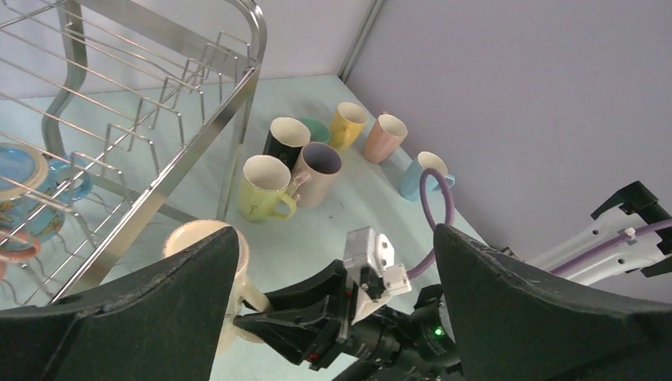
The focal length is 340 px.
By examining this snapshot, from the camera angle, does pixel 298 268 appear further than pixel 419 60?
No

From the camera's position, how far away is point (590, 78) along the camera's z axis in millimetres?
672

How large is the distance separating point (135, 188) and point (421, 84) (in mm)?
746

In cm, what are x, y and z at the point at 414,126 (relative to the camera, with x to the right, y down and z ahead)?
(22.6, -19.1, 100.0)

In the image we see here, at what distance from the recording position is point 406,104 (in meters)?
1.001

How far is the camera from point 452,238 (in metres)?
0.126

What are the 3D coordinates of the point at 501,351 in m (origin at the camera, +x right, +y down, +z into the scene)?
(0.043, 0.042, 0.089)

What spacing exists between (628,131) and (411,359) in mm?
650

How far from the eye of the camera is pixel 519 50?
2.460 ft

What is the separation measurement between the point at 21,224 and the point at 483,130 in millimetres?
890

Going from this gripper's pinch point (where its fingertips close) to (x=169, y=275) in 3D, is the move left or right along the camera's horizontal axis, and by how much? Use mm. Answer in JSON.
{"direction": "left", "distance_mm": 44}

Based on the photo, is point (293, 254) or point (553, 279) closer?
point (553, 279)

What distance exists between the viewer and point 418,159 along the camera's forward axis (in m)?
0.797

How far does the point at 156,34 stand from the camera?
328 mm

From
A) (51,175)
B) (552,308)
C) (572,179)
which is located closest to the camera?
(552,308)

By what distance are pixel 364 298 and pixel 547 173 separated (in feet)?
2.229

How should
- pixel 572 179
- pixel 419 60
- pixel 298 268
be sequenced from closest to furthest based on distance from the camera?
pixel 298 268, pixel 572 179, pixel 419 60

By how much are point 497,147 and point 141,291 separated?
35.15 inches

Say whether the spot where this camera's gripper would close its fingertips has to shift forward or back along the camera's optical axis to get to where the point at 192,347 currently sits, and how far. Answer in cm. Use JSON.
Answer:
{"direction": "back", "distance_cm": 4.7}

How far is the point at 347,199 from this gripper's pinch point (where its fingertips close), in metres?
0.632

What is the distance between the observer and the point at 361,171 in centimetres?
86.0

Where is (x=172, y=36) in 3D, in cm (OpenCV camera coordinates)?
(-16.0, -14.9, 32.7)

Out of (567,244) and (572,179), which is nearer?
(567,244)

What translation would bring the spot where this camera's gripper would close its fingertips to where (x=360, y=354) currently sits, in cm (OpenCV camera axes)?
(2.4, 13.8, 17.6)

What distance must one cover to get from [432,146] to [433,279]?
403 mm

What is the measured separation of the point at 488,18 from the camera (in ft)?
2.548

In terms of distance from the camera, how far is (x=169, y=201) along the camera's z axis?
608 mm
